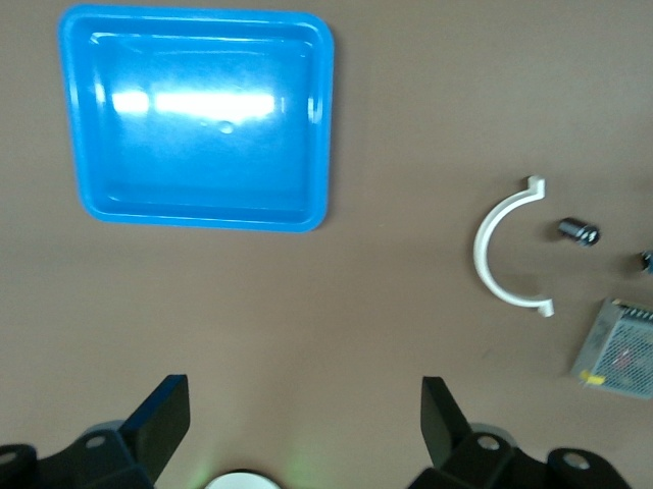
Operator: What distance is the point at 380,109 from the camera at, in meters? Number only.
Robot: 0.506
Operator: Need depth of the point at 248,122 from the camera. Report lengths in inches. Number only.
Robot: 20.3
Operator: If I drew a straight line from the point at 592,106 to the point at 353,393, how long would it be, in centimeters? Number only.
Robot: 52.2
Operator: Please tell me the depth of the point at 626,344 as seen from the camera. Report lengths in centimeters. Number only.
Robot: 54.8
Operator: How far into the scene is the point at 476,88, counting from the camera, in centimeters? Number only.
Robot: 49.4
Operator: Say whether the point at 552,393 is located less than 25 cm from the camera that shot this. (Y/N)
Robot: N
